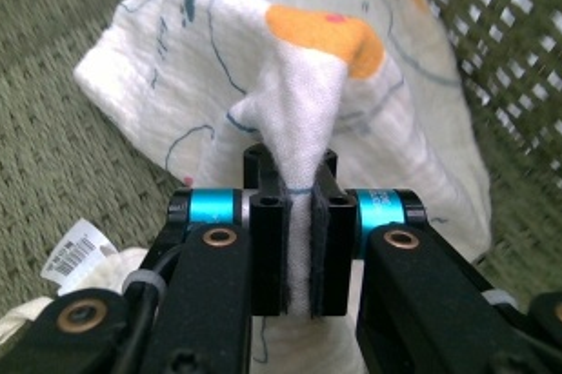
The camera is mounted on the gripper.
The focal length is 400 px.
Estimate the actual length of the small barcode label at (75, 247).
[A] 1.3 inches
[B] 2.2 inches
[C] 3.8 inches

A

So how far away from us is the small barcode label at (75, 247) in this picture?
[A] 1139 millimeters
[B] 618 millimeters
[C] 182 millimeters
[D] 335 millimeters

C

